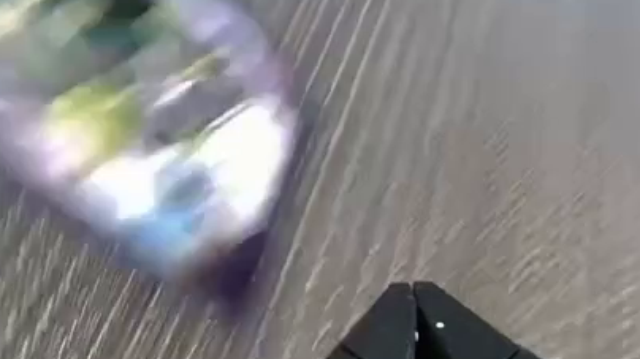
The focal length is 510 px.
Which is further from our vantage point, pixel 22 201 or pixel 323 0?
pixel 323 0

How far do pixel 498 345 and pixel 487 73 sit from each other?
138 mm

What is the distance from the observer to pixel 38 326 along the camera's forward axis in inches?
4.82

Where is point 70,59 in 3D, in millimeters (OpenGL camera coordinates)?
(-84, 40, -180)

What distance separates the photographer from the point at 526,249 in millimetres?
153

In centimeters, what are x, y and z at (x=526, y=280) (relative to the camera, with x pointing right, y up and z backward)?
(6.2, -3.0, -14.8)

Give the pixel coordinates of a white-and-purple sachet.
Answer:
[137, 116]

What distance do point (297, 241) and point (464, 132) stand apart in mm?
72

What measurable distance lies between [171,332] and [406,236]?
70 millimetres

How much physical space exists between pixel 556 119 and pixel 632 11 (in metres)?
0.08

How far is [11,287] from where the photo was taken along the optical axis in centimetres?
12.7

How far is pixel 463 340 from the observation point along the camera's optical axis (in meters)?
0.07

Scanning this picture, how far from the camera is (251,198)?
150 mm

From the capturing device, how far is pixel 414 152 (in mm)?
167

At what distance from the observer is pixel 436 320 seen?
8.2 centimetres

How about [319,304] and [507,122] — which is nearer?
[319,304]

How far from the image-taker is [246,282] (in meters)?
0.14
